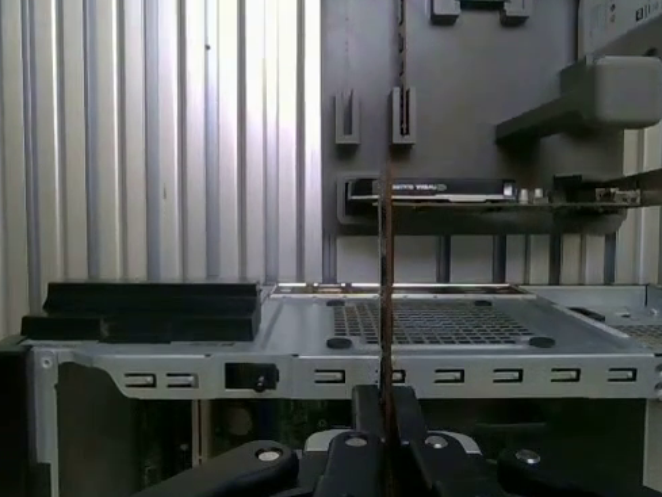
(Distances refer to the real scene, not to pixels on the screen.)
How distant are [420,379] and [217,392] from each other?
7.4cm

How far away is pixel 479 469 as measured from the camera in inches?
4.19

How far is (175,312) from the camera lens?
220mm

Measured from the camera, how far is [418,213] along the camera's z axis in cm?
35.6

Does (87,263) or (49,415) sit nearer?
(49,415)

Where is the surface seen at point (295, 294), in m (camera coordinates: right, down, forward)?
(-0.021, 0.027, 0.322)

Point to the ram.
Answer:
[386, 287]

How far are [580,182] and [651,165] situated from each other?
0.08 metres

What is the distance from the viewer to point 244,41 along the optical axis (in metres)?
0.35

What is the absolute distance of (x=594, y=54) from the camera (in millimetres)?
324

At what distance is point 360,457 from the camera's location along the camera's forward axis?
0.11 meters

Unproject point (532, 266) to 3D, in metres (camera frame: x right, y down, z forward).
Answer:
(0.140, 0.012, 0.368)

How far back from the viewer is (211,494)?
0.320ft

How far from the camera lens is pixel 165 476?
1.177 ft

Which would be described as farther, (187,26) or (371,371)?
(187,26)

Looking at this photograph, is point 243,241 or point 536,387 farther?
point 243,241

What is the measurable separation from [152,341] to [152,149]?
0.604 ft

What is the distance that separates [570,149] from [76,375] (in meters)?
0.32
